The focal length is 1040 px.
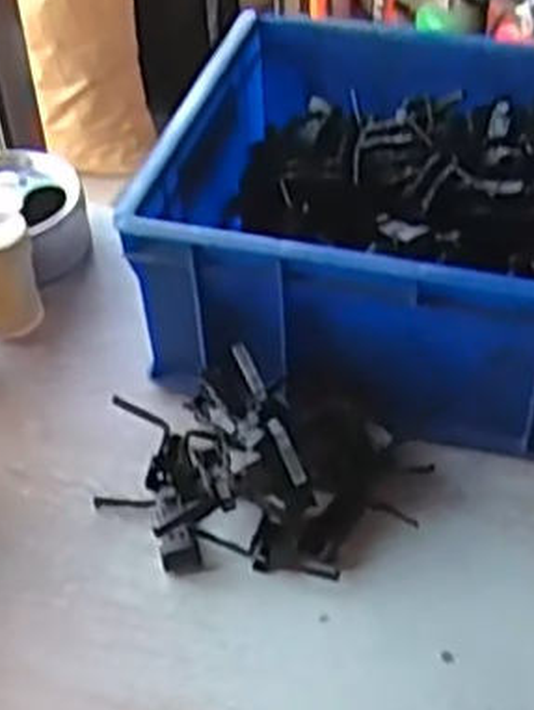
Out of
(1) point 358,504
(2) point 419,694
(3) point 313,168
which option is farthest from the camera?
(3) point 313,168

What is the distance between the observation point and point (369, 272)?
1.780 feet

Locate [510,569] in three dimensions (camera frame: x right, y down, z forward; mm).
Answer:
(131, 116, 551)

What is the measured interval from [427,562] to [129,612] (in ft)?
0.52

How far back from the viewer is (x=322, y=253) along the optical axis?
1.800 feet

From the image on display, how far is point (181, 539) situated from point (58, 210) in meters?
0.28

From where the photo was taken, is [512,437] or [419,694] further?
[512,437]

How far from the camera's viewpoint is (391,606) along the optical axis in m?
0.53

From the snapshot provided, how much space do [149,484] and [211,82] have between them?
27.1cm

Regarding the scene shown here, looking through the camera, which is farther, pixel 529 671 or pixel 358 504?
pixel 358 504

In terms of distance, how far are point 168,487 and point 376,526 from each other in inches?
4.67

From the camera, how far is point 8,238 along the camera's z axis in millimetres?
662

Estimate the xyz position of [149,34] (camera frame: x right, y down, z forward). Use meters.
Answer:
(-0.230, -0.631, 2.108)

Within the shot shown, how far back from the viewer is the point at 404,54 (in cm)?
70.1

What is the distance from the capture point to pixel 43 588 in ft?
1.82

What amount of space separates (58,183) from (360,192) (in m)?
0.22

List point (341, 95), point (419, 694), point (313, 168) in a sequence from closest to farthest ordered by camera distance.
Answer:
1. point (419, 694)
2. point (313, 168)
3. point (341, 95)

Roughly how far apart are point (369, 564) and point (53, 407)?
0.23 m

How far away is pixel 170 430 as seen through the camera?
0.62 metres

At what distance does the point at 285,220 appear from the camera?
678mm

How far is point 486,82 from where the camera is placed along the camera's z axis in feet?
2.24

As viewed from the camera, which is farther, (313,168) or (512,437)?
(313,168)

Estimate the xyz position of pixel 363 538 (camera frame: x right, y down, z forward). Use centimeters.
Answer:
(5.2, 10.0, 55.8)
